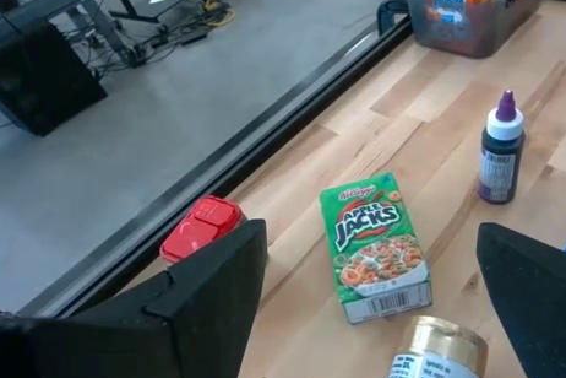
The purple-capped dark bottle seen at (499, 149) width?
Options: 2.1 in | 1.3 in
1.3 in
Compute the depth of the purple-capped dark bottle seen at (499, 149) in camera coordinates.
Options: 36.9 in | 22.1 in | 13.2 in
13.2 in
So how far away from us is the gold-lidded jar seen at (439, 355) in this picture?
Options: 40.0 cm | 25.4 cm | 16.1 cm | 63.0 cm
25.4 cm
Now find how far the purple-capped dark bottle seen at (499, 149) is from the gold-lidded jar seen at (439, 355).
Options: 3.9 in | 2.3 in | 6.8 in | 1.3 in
6.8 in
